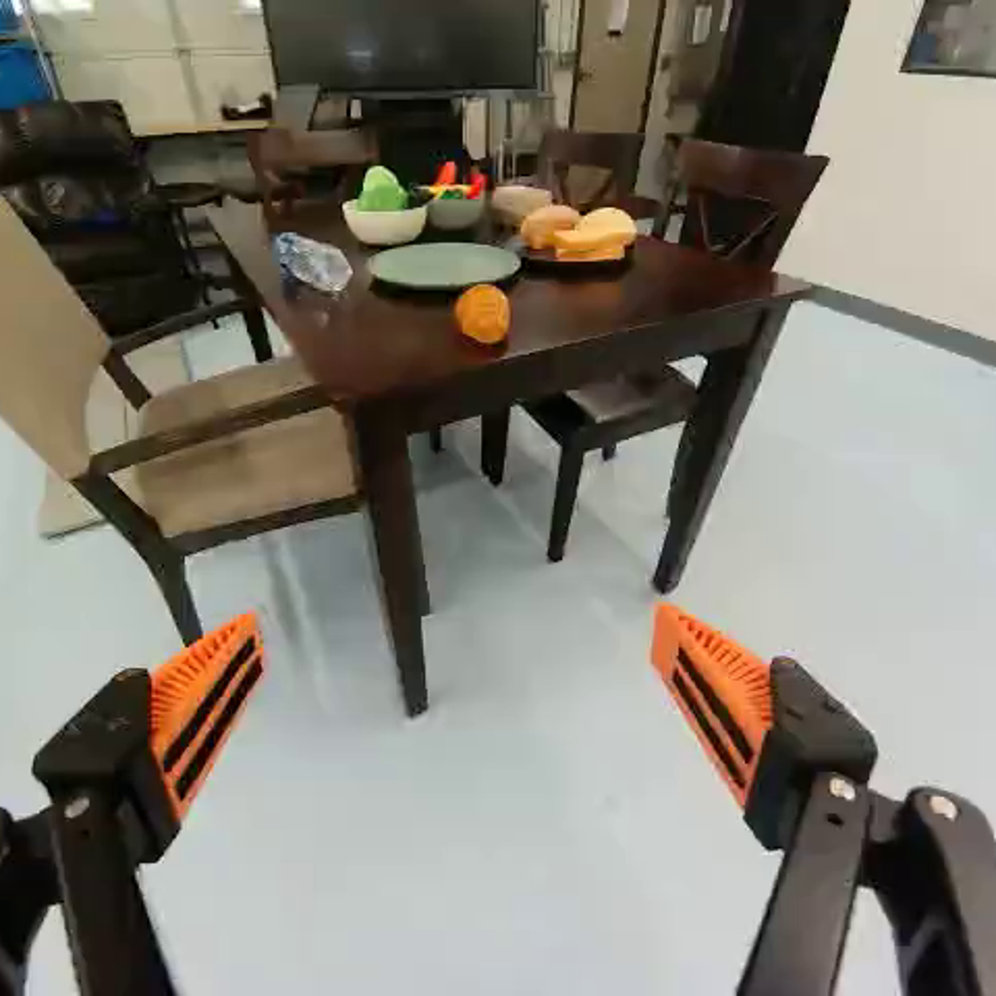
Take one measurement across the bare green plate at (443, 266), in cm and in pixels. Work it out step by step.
Real size ≈ 24.8 cm
Edge pixels: (368, 266), (519, 266)
Size in pixels = 519 - 368 = 151 px
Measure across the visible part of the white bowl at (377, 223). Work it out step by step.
Real size ≈ 14.4 cm
Edge pixels: (348, 221), (424, 228)
Size in pixels = √((424 - 348)² + (228 - 221)²) = 76 px
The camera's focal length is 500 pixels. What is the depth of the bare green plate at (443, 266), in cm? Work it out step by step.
Depth = focal length × real size / size in pixels = 500 × 24.8 / 151 = 82.1 cm
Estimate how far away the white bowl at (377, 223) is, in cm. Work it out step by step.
Depth = focal length × real size / size in pixels = 500 × 14.4 / 76 = 94.7 cm
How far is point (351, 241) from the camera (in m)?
0.99
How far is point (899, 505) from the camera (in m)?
1.43
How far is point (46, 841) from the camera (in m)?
0.10
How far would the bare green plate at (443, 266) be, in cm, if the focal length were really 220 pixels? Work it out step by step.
Depth = focal length × real size / size in pixels = 220 × 24.8 / 151 = 36.1 cm
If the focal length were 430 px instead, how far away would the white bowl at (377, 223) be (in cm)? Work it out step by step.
Depth = focal length × real size / size in pixels = 430 × 14.4 / 76 = 81.5 cm
